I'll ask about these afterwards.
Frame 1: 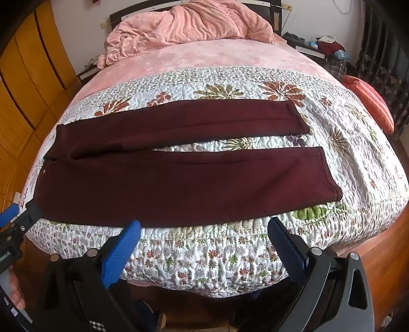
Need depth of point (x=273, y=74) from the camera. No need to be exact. 497mm.
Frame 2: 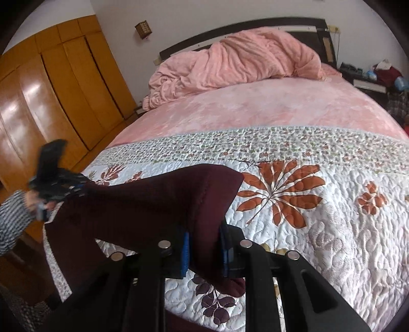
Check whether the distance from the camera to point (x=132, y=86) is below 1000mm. No.
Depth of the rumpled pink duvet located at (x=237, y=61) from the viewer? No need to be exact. Approximately 913mm.
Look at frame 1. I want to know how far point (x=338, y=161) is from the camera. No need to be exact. Roughly 278mm from the viewpoint.
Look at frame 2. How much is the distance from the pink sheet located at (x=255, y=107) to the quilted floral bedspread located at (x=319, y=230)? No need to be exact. Just about 512mm.
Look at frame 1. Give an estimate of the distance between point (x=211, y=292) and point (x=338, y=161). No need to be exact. It's about 401mm.
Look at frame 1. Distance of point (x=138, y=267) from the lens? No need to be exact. The depth is 211mm.
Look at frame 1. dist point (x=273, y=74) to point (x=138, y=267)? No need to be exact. It's about 739mm.
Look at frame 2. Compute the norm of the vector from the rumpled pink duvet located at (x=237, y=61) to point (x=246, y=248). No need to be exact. About 1219mm, straight-line.
